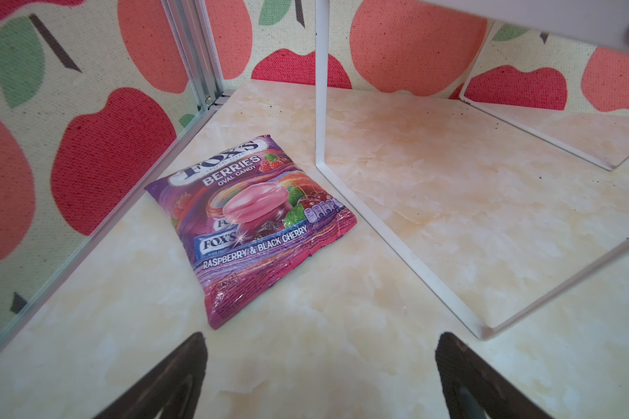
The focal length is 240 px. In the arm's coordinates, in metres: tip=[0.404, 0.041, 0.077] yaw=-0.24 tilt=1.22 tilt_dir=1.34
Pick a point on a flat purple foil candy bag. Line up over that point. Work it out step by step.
Flat purple foil candy bag: at (253, 220)
Spot straight below the gripper: (321, 379)
Error right in the picture ≈ -0.050 m
Error up in the picture ≈ 0.089 m
Picture right, in the arm's axes = (cos(yaw), sin(yaw)) = (cos(-0.24), sin(-0.24)) = (0.971, -0.238)
Picture up, in the arm's axes = (-sin(yaw), cos(yaw)) = (0.238, 0.971)
Move = error right × picture right + error up × picture up = -0.050 × (0.971, -0.238) + 0.089 × (0.238, 0.971) = (-0.027, 0.098) m
Goal = tip + move = (0.404, 0.041) + (-0.027, 0.098) = (0.377, 0.139) m
Length of the move = √((-0.027)² + 0.098²) = 0.102 m
Lined up to begin with (within 0.02 m)? 0.102 ≥ 0.02, so no
